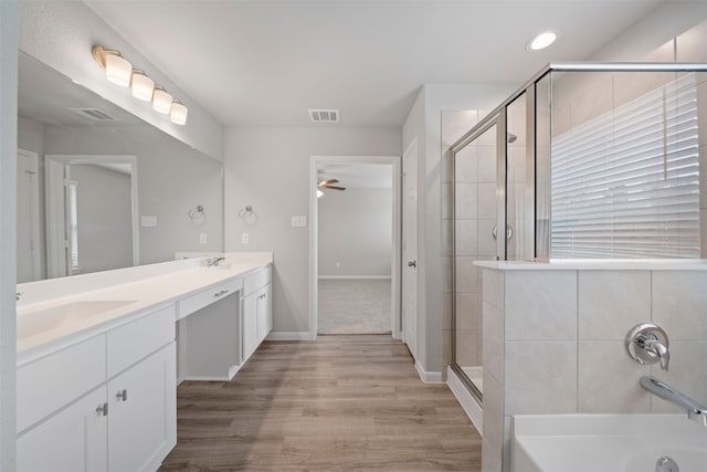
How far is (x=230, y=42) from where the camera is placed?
1.85m

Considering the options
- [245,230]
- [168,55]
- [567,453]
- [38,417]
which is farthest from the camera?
[245,230]

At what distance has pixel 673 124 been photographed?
1373 millimetres

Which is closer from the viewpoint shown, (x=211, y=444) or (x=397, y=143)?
(x=211, y=444)

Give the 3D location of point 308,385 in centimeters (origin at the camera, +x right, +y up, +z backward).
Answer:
(-35, -115, -231)

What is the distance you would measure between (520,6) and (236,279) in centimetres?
251

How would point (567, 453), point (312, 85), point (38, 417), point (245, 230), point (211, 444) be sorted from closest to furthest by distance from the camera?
point (38, 417), point (567, 453), point (211, 444), point (312, 85), point (245, 230)

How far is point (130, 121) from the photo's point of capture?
75.6 inches

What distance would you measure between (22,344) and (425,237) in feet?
7.21

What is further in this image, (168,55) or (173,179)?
(173,179)

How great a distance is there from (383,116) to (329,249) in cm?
520

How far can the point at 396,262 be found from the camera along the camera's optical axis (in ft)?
10.9

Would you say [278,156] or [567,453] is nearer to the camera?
[567,453]

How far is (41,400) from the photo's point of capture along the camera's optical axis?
2.83ft

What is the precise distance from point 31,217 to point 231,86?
1628 mm

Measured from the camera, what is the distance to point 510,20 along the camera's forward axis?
1676 mm

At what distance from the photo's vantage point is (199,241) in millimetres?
2842

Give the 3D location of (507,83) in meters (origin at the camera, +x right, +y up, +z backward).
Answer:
(1.24, 1.22, -2.39)

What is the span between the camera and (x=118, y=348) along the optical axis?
1.15 meters

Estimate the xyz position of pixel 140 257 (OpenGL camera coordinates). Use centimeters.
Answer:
(-147, -14, -206)

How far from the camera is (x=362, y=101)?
105 inches

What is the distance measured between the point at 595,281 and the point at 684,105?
977mm

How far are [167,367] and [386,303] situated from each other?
3.96m
